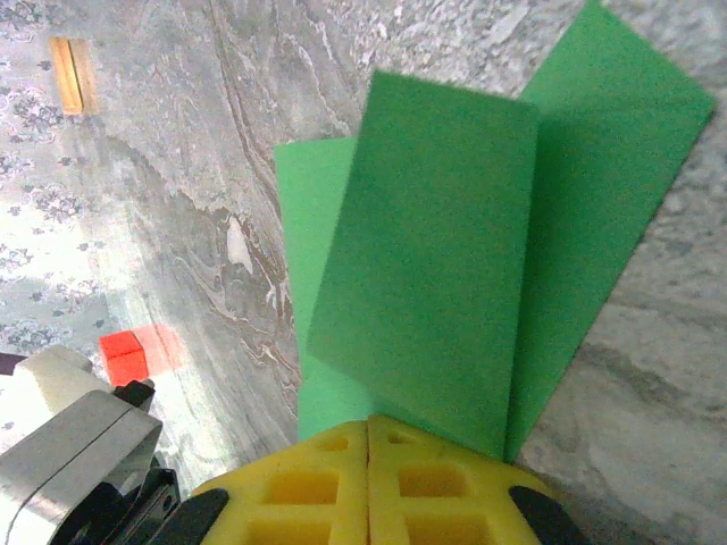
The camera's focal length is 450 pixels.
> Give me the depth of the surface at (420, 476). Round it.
7 cm
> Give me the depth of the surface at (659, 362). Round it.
5 cm
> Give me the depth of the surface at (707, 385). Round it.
5 cm
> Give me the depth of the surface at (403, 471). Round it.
7 cm
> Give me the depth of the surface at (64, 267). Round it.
60 cm
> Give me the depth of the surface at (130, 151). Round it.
27 cm
